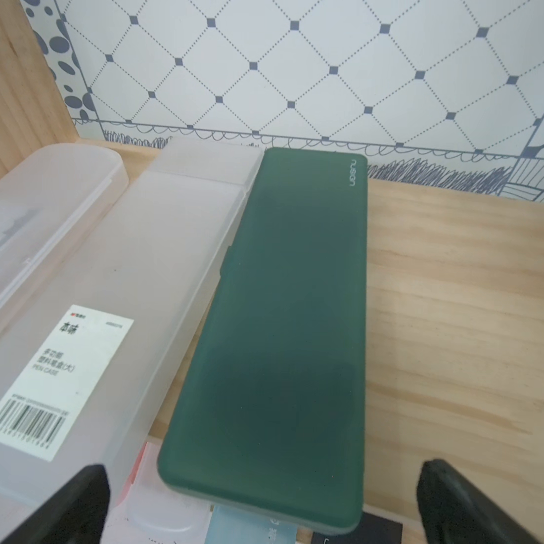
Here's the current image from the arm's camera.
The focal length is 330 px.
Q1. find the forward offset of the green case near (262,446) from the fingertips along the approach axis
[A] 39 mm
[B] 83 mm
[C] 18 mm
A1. [C] 18 mm

